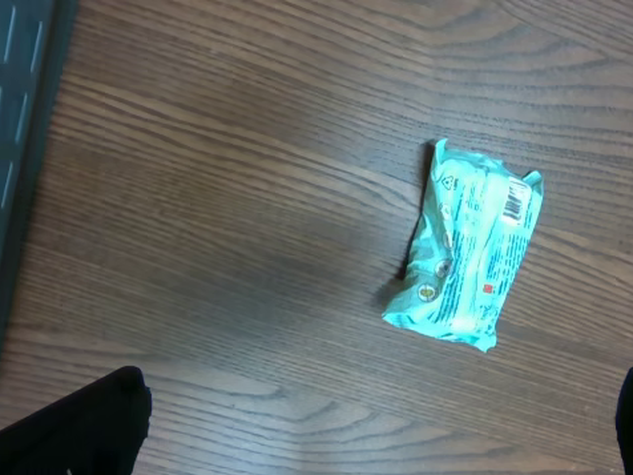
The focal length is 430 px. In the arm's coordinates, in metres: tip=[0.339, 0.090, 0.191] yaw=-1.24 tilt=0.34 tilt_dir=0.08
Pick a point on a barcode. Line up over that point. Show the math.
Barcode: pixel (517, 188)
Going straight down, the gripper lands at: (335, 254)
Gap right in the picture ≈ 0.115 m
Gap up in the picture ≈ 0.046 m
Picture right, in the arm's axes = (cos(yaw), sin(yaw)) = (cos(-1.24), sin(-1.24)) = (0.325, -0.946)
Picture up, in the arm's axes = (-sin(yaw), cos(yaw)) = (0.946, 0.325)
Move = gap right * picture right + gap up * picture up = 0.115 * (0.325, -0.946) + 0.046 * (0.946, 0.325) = (0.081, -0.094) m
New position = tip + move = (0.339, 0.090) + (0.081, -0.094) = (0.420, -0.004) m
Distance to move = sqrt(0.081^2 + (-0.094)^2) = 0.124 m
Lined up to begin with (within 0.02 m)? 0.124 >= 0.02, so no
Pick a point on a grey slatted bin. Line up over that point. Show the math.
Grey slatted bin: pixel (1, 37)
Going straight down, the gripper lands at: (335, 254)
Gap right in the picture ≈ -0.149 m
Gap up in the picture ≈ 0.110 m
Picture right, in the arm's axes = (cos(yaw), sin(yaw)) = (cos(-1.24), sin(-1.24)) = (0.325, -0.946)
Picture up, in the arm's axes = (-sin(yaw), cos(yaw)) = (0.946, 0.325)
Move = gap right * picture right + gap up * picture up = -0.149 * (0.325, -0.946) + 0.110 * (0.946, 0.325) = (0.056, 0.177) m
New position = tip + move = (0.339, 0.090) + (0.056, 0.177) = (0.395, 0.267) m
Distance to move = sqrt(0.056^2 + 0.177^2) = 0.186 m
Lined up to begin with (within 0.02 m)? 0.186 >= 0.02, so no
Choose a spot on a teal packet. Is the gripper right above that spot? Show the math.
Teal packet: pixel (483, 201)
Going straight down, the gripper lands at: (335, 254)
Gap right in the picture ≈ 0.091 m
Gap up in the picture ≈ 0.037 m
Picture right, in the arm's axes = (cos(yaw), sin(yaw)) = (cos(-1.24), sin(-1.24)) = (0.325, -0.946)
Picture up, in the arm's axes = (-sin(yaw), cos(yaw)) = (0.946, 0.325)
Move = gap right * picture right + gap up * picture up = 0.091 * (0.325, -0.946) + 0.037 * (0.946, 0.325) = (0.065, -0.074) m
New position = tip + move = (0.339, 0.090) + (0.065, -0.074) = (0.404, 0.016) m
Distance to move = sqrt(0.065^2 + (-0.074)^2) = 0.098 m
Lined up (within 0.02 m)? 0.098 >= 0.02, so no
